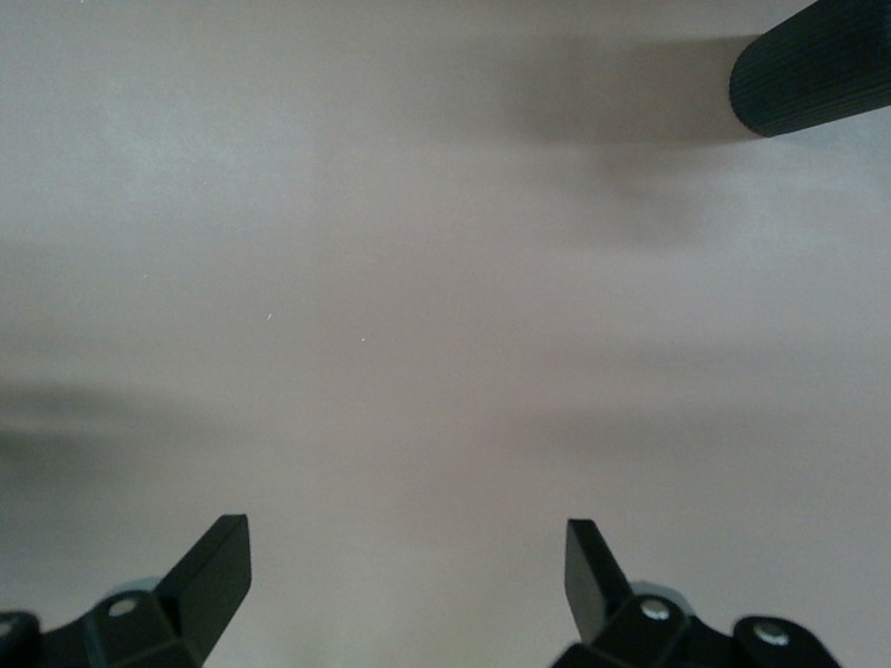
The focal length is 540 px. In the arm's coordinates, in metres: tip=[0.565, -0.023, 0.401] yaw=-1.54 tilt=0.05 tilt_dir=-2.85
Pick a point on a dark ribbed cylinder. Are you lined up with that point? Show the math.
Dark ribbed cylinder: at (813, 70)
Going straight down, the gripper lands at: (429, 327)
Gap right in the picture ≈ 0.291 m
Gap up in the picture ≈ 0.212 m
Picture right, in the arm's axes = (cos(yaw), sin(yaw)) = (cos(-1.54), sin(-1.54)) = (0.031, -1.000)
Picture up, in the arm's axes = (-sin(yaw), cos(yaw)) = (1.000, 0.031)
Move = gap right · picture right + gap up · picture up = 0.291 · (0.031, -1.000) + 0.212 · (1.000, 0.031) = (0.221, -0.284) m
New position = tip + move = (0.565, -0.023) + (0.221, -0.284) = (0.786, -0.307) m
Length of the move = √(0.221² + (-0.284)²) = 0.360 m
Lined up (within 0.02 m)? 0.360 ≥ 0.02, so no
